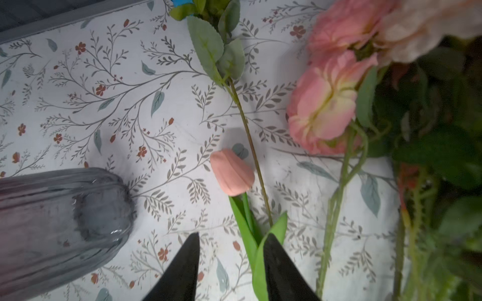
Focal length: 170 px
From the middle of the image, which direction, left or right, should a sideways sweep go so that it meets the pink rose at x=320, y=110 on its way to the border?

Right

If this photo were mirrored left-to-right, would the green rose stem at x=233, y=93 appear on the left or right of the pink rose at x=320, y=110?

Right

